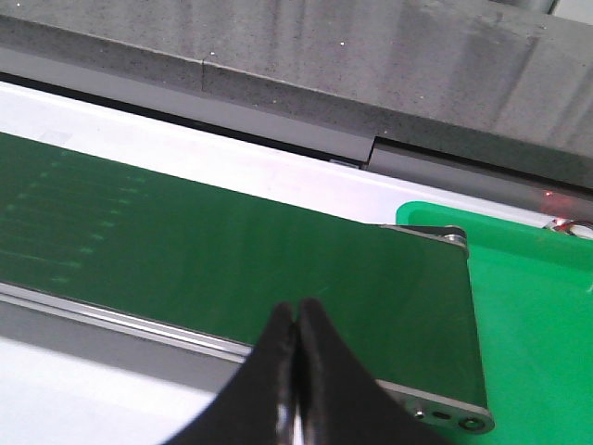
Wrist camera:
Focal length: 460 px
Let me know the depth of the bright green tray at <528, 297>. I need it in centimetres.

46cm

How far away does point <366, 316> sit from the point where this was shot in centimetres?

33cm

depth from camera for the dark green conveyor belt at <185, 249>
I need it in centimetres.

35cm

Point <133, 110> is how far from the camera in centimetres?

59cm

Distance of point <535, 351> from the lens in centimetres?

41cm

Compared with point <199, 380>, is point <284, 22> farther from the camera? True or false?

true

